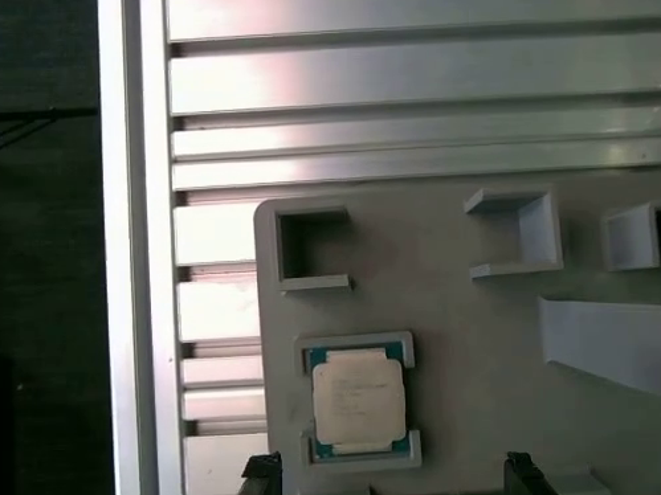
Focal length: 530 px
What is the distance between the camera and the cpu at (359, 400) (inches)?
approximately 9.7 in
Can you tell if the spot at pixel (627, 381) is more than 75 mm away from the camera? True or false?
true
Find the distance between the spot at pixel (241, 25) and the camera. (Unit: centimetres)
approximately 28.6 cm
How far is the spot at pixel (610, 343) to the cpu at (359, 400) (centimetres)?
approximately 11.3 cm
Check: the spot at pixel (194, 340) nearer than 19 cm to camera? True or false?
false
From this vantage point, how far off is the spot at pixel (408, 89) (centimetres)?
approximately 27.8 cm
